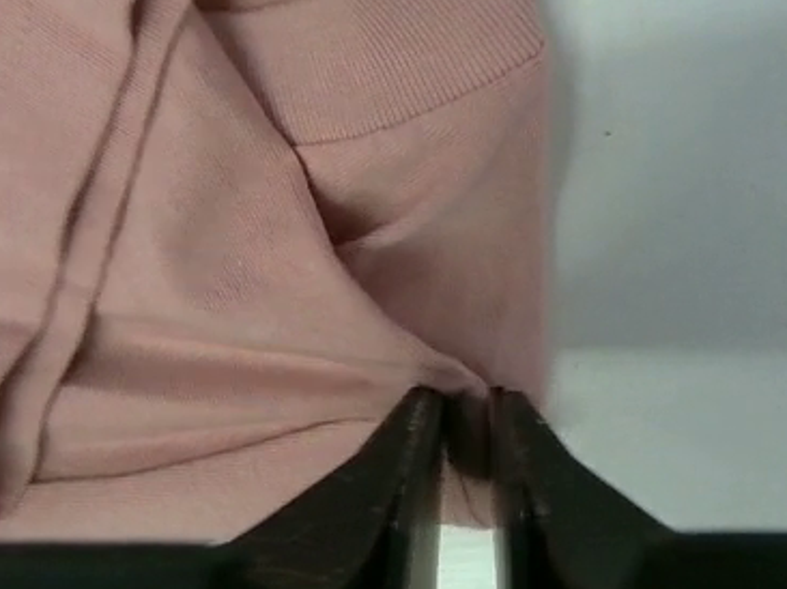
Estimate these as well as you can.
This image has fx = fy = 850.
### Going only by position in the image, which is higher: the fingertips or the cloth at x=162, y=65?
In the image, the cloth at x=162, y=65 appears higher than the fingertips.

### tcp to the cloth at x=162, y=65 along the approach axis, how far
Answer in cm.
The fingertips would come level with the cloth at x=162, y=65 after a forward move of 3.5 centimetres.

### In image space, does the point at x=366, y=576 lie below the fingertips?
Yes.

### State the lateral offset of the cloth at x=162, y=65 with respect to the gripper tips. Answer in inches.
Laterally, the cloth at x=162, y=65 lies away from the gripper tips by 1.9 inches left.

